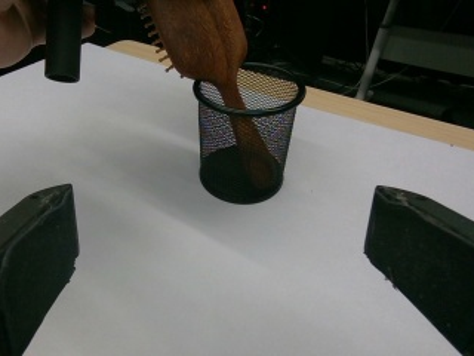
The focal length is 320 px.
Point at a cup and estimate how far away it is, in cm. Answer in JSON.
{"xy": [243, 134], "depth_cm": 24.4}
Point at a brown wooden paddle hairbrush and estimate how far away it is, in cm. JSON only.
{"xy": [197, 25], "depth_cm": 25.1}
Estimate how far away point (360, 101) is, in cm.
46.6
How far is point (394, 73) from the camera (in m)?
1.765
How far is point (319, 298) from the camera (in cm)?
22.5
